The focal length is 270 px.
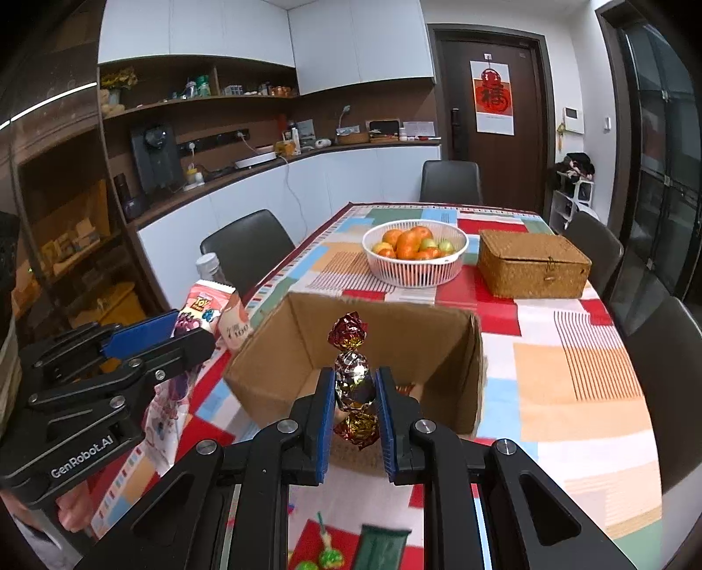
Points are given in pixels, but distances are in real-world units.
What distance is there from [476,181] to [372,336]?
1555 millimetres

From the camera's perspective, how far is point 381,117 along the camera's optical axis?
71.63 inches

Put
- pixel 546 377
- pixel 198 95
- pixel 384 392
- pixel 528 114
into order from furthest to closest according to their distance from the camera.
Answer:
pixel 528 114
pixel 198 95
pixel 546 377
pixel 384 392

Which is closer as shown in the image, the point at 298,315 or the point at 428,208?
the point at 298,315

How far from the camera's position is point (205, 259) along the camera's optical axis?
386mm

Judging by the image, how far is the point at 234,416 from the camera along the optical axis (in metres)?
0.366

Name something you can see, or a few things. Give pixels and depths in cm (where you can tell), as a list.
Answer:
- dark green packet (381, 547)
- foil-wrapped candy (353, 376): 10.7 cm

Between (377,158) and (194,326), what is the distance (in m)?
1.997

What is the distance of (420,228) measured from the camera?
69.9 cm

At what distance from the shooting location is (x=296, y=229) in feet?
5.566

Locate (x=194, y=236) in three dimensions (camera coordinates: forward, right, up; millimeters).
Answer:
(975, -674, 278)

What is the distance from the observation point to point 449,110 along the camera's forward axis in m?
1.722

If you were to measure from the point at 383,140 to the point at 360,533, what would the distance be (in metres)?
2.166

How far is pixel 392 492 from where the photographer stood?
10.05 inches

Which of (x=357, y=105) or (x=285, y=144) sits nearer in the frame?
(x=285, y=144)

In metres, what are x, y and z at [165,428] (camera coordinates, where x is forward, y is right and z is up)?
(0.115, -0.109, -0.072)

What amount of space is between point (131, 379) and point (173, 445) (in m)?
0.067

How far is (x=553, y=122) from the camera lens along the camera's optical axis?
1.338 metres
